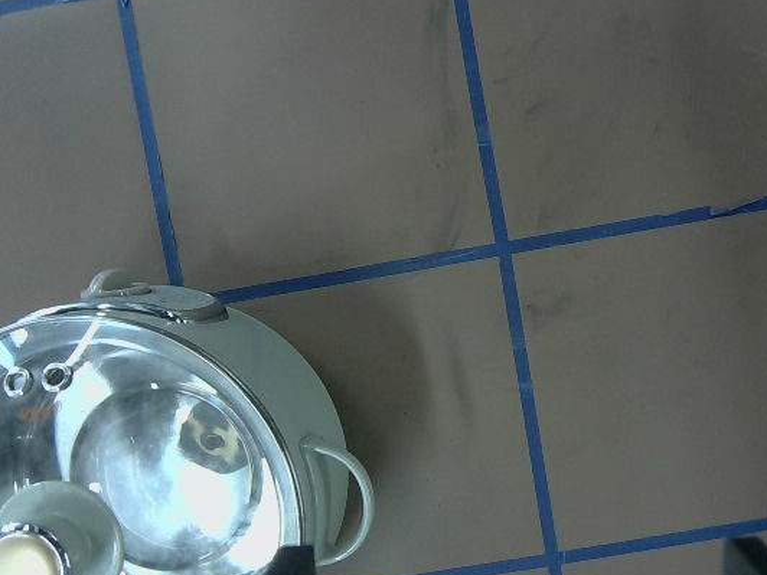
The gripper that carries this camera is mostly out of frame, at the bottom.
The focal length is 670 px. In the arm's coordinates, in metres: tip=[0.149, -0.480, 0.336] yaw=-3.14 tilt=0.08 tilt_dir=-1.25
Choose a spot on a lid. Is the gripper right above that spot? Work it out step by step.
Lid: pixel (117, 409)
Where the gripper would land: (494, 379)
Error right in the picture ≈ -0.224 m
Error up in the picture ≈ -0.003 m
Picture right, in the arm's axes = (cos(yaw), sin(yaw)) = (cos(-3.14), sin(-3.14)) = (-1.000, -0.002)
Picture up, in the arm's axes = (-sin(yaw), cos(yaw)) = (0.002, -1.000)
Move = error right * picture right + error up * picture up = -0.224 * (-1.000, -0.002) + (-0.003) * (0.002, -1.000) = (0.224, 0.003) m
New position = tip + move = (0.149, -0.480) + (0.224, 0.003) = (0.373, -0.477) m
Distance to move = sqrt(0.224^2 + 0.003^2) = 0.224 m
Lined up (within 0.02 m)? 0.224 >= 0.02, so no
